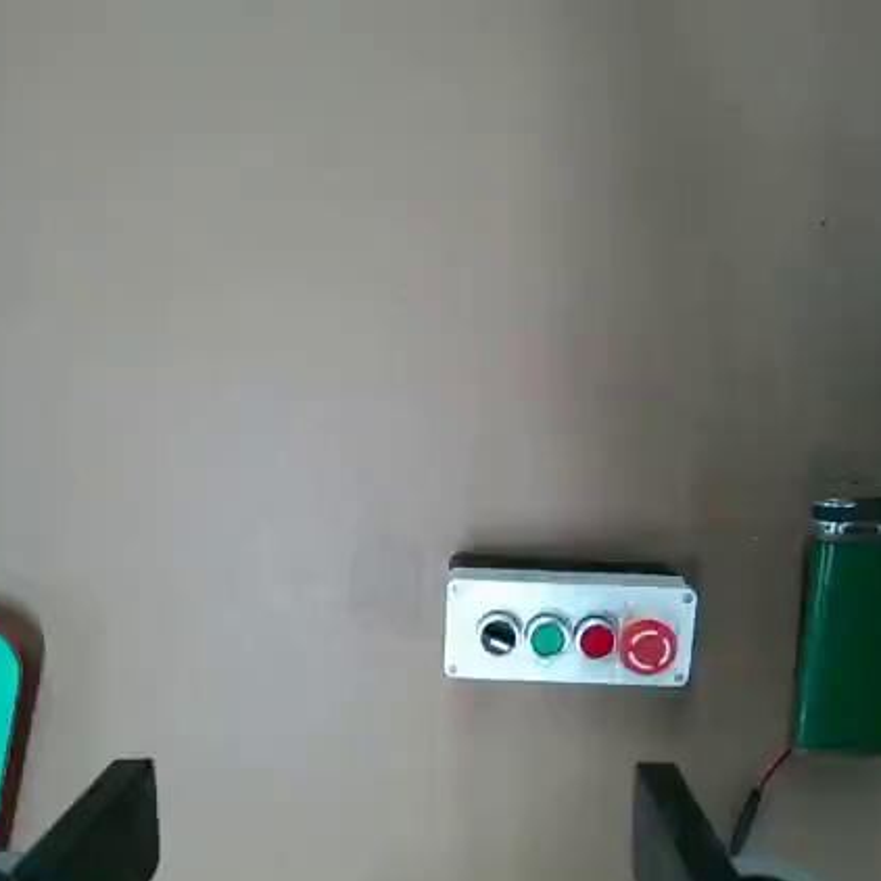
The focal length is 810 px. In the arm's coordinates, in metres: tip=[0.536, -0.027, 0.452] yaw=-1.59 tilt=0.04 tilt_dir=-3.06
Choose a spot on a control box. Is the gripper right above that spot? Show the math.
Control box: at (570, 629)
Going straight down, the gripper lands at: (440, 481)
Offset right in the picture ~ 0.090 m
Offset up in the picture ~ -0.093 m
Picture right, in the arm's axes = (cos(yaw), sin(yaw)) = (cos(-1.59), sin(-1.59)) = (-0.019, -1.000)
Picture up, in the arm's axes = (-sin(yaw), cos(yaw)) = (1.000, -0.019)
Move = offset right * picture right + offset up * picture up = 0.090 * (-0.019, -1.000) + (-0.093) * (1.000, -0.019) = (-0.095, -0.088) m
Goal = tip + move = (0.536, -0.027) + (-0.095, -0.088) = (0.441, -0.115) m
Length of the move = sqrt((-0.095)**2 + (-0.088)**2) = 0.129 m
Lined up (within 0.02 m)? 0.129 >= 0.02, so no
